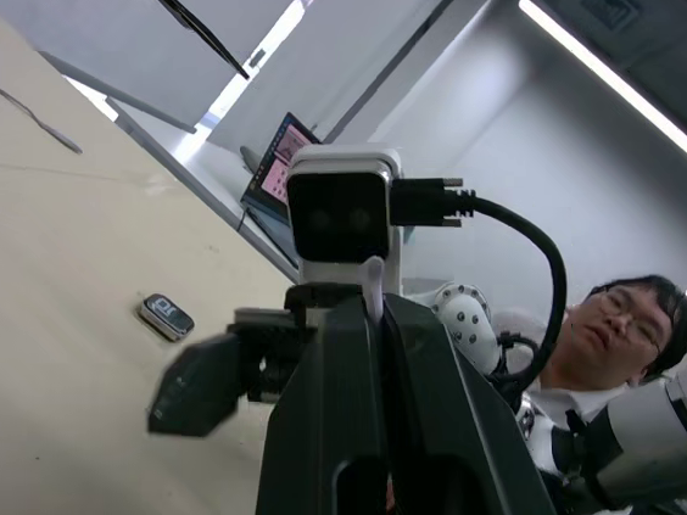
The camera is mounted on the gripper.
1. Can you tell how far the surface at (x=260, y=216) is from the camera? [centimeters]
109.2
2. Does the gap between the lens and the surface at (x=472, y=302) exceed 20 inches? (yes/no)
No
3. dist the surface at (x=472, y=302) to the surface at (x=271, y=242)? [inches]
29.6
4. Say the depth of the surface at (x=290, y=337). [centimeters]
19.7
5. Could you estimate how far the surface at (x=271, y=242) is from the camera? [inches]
39.8
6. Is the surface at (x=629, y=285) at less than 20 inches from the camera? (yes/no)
No
